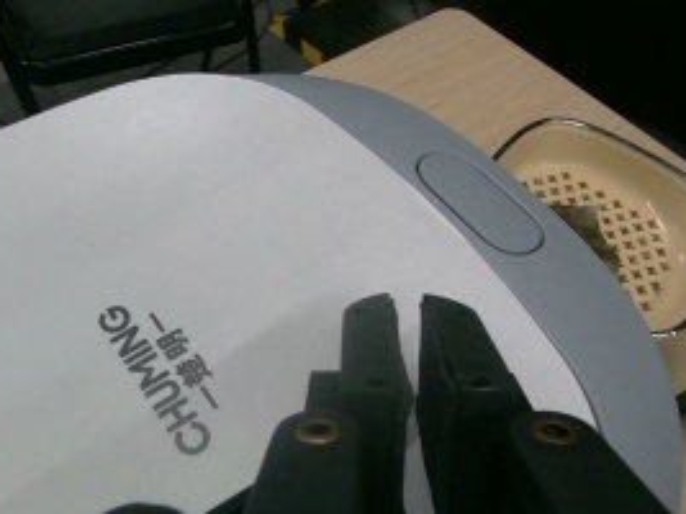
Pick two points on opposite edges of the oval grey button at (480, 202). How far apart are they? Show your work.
Actual span ≈ 4.0 cm
Opposite edges: (429, 154), (532, 251)
Span in the image = √((532 - 429)² + (251 - 154)²) = 141 px
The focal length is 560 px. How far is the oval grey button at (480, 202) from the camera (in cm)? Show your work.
Distance from the camera = focal length × actual span / span in the image = 560 × 4.0 / 141 = 15.9 cm
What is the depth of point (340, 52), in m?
1.597
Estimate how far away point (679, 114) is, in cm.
132.8
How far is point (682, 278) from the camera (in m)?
0.330
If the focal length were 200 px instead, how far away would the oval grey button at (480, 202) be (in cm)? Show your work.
Distance from the camera = focal length × actual span / span in the image = 200 × 4.0 / 141 = 5.7 cm
